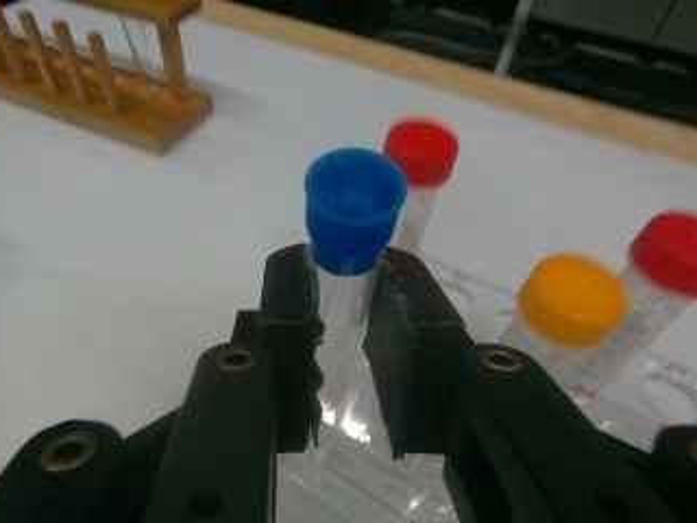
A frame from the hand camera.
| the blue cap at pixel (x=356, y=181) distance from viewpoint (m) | 0.07 |
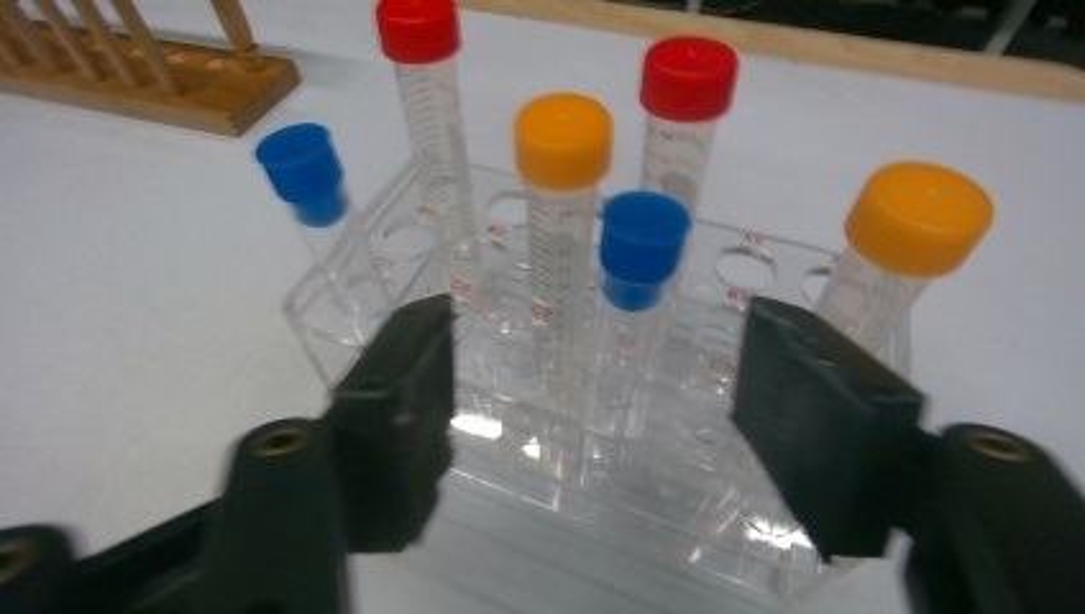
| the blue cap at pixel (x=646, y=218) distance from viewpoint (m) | 0.10 |
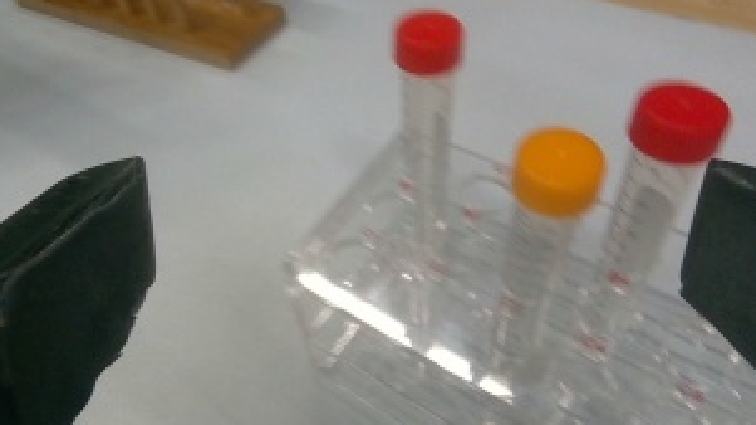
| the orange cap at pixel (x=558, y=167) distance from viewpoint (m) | 0.13 |
